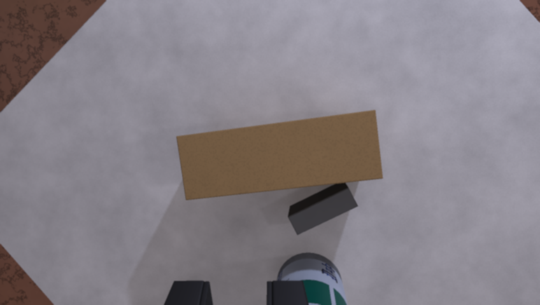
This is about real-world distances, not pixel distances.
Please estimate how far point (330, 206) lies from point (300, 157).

About 6.4cm.

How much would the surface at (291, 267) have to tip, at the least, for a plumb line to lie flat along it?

About 0 deg.

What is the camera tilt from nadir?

About 8 deg.

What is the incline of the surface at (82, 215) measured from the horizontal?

About 0 deg.

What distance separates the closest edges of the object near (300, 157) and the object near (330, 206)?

About 1.1cm.

